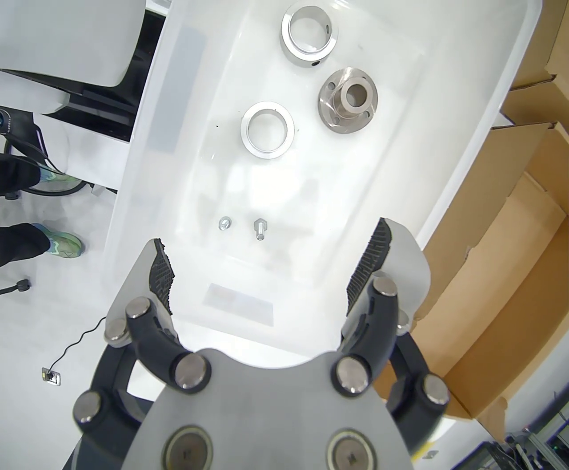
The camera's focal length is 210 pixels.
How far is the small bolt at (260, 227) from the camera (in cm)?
22.0
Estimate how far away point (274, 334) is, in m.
0.167
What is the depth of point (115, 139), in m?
0.524
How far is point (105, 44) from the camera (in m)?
0.189
